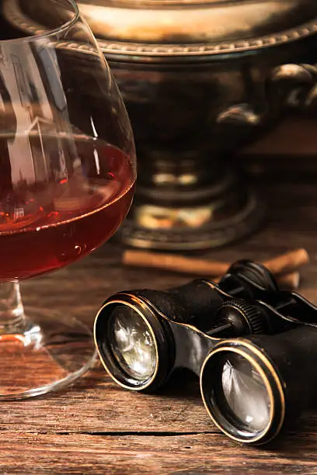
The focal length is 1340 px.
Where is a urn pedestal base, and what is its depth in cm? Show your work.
Pixel: (189, 204)
Opposite edges: (132, 207), (263, 201)
Size in pixels = √((263 − 132)² + (207 − 201)²) = 131 px
True size ≈ 7.9 cm
Distance = focal length × true size ÷ size in pixels = 1340 × 7.9 ÷ 131 = 80.8 cm
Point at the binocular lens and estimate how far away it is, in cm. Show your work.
Pixel: (237, 394)
Opposite edges: (216, 348), (256, 440)
Size in pixels = √((256 − 216)² + (440 − 348)²) = 100 px
True size ≈ 4.6 cm
Distance = focal length × true size ÷ size in pixels = 1340 × 4.6 ÷ 100 = 61.6 cm
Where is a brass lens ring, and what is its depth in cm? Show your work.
Pixel: (266, 380)
Opposite edges: (224, 340), (263, 443)
Size in pixels = √((263 − 224)² + (443 − 340)²) = 110 px
True size ≈ 4.9 cm
Distance = focal length × true size ÷ size in pixels = 1340 × 4.9 ÷ 110 = 59.7 cm
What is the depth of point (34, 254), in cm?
61.2
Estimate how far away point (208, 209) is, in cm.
80.9
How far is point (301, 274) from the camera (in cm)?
76.0
